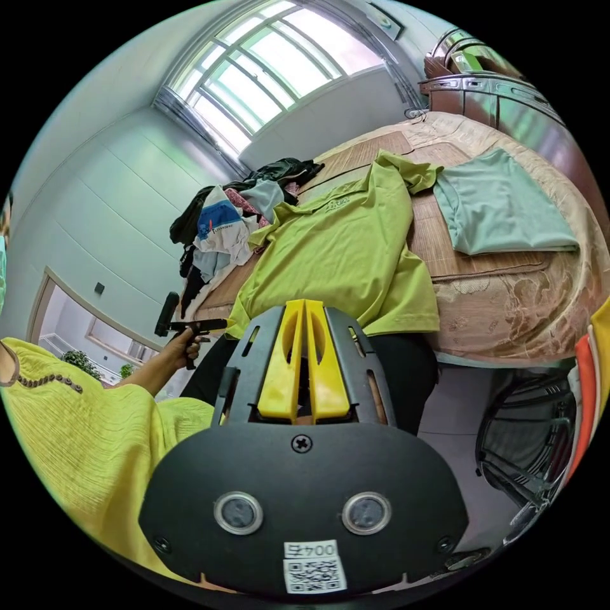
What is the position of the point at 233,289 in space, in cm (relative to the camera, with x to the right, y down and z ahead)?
(-32.3, -9.6, 77.1)

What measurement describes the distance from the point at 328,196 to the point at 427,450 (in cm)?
85.0

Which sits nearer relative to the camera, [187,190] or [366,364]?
[366,364]

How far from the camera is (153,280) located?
1723 millimetres

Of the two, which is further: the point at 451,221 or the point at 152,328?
the point at 152,328

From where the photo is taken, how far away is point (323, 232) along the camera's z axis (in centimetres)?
55.5

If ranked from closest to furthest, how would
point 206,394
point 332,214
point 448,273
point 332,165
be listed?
point 448,273 < point 206,394 < point 332,214 < point 332,165

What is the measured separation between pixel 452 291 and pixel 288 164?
1319 mm

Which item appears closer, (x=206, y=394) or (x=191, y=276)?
(x=206, y=394)

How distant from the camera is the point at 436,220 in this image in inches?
12.13

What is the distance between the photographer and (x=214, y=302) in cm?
83.7

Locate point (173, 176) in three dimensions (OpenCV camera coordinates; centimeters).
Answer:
(-190.5, -195.5, 170.7)

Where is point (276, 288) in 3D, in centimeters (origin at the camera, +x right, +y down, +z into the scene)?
(-8.3, -6.8, 53.3)

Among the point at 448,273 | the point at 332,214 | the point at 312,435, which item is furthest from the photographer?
the point at 332,214

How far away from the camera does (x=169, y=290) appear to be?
186.6cm

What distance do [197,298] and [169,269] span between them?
141.4 centimetres

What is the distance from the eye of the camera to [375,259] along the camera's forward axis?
0.365 meters

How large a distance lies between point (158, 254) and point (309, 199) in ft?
6.955

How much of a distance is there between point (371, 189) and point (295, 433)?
2.105ft

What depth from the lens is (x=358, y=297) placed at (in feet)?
1.139

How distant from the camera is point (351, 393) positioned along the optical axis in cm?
6.5

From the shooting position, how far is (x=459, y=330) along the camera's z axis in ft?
0.788

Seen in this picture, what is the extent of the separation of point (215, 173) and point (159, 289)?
2072mm
